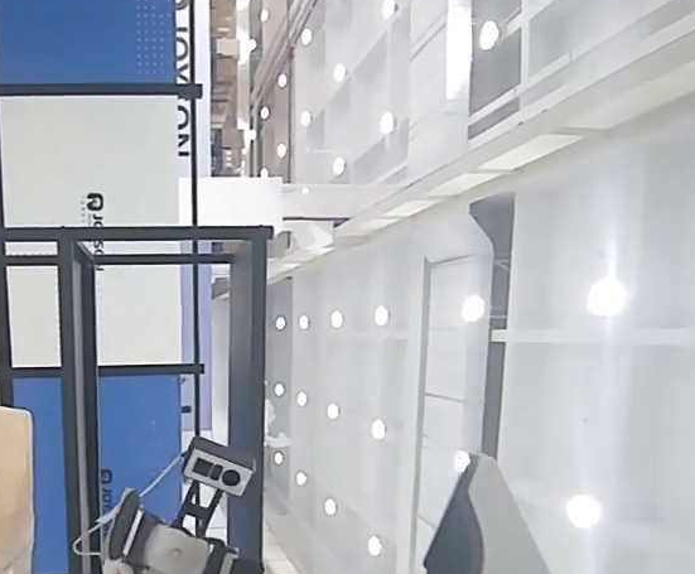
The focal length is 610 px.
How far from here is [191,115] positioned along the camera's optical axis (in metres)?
3.16

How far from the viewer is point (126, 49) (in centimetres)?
304.2

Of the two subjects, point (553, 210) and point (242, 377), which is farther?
point (553, 210)

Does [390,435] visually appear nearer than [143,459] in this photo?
No

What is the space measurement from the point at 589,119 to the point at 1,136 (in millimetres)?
4348

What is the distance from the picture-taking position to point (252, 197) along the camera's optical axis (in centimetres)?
618.0

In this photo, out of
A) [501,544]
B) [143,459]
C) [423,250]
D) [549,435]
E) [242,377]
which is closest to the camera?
[501,544]

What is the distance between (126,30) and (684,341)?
428.5cm

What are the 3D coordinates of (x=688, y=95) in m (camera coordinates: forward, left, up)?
(5.519, -2.428, 1.345)

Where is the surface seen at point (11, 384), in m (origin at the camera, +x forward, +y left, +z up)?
(2.760, 1.658, -0.435)

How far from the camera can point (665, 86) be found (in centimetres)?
528.0

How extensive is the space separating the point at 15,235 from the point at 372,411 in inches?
243.43

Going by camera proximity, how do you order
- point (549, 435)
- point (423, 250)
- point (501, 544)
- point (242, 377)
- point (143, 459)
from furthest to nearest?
point (423, 250) → point (549, 435) → point (143, 459) → point (242, 377) → point (501, 544)

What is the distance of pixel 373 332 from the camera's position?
277.09 inches

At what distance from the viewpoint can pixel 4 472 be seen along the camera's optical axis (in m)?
0.36

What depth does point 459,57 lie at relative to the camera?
20.244ft

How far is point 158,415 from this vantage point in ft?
9.94

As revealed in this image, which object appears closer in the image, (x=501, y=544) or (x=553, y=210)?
(x=501, y=544)

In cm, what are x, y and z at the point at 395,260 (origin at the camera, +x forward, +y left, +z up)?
(696.5, -48.0, 25.8)

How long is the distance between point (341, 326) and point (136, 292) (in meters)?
4.33

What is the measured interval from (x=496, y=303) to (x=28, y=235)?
5501 mm

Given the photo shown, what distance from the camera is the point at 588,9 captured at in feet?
18.19

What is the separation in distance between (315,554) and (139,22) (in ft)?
18.96
